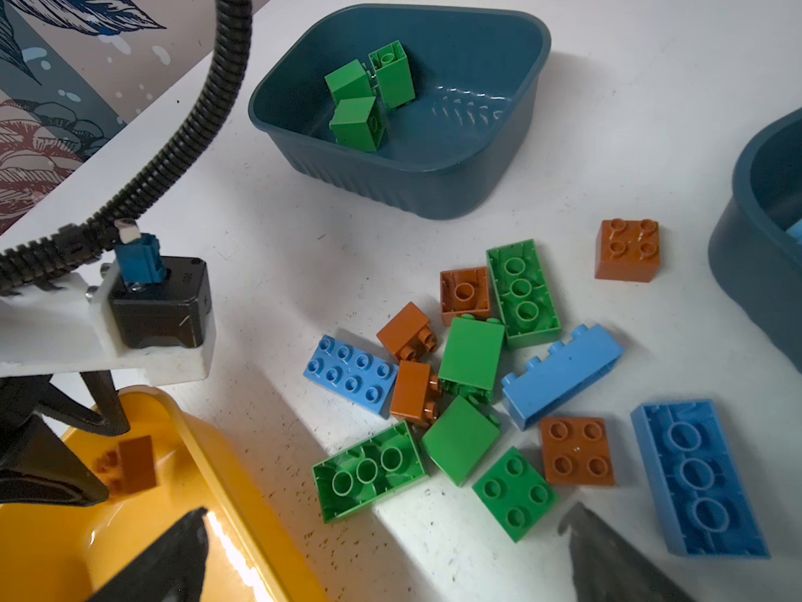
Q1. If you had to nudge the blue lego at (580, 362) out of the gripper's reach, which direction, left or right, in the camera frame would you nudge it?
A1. right

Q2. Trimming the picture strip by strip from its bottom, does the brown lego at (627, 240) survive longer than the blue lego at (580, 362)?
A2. yes

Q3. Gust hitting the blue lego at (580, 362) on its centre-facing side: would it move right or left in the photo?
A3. right

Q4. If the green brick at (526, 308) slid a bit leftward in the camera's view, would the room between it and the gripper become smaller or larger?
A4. smaller

